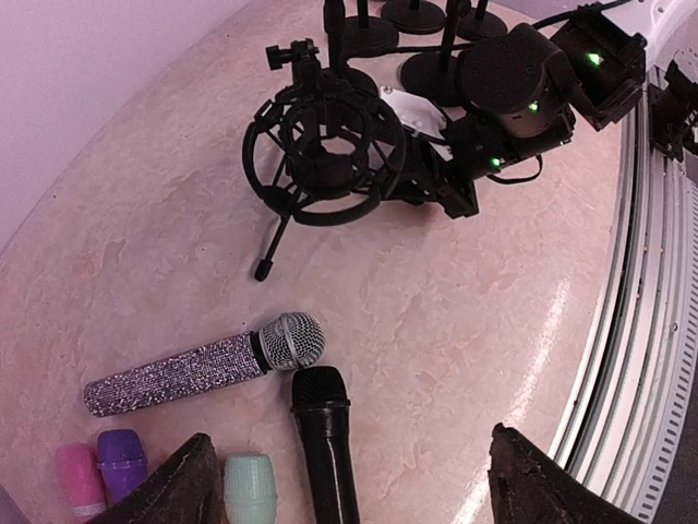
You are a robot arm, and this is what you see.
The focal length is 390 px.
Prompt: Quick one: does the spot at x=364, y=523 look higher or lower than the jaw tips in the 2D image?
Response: lower

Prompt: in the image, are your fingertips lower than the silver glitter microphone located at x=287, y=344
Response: yes

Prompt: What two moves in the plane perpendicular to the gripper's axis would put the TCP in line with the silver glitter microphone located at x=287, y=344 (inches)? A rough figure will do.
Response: 2 in to the left, then 4 in down

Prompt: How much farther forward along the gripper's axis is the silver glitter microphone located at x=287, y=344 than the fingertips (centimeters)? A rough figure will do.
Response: 18 cm

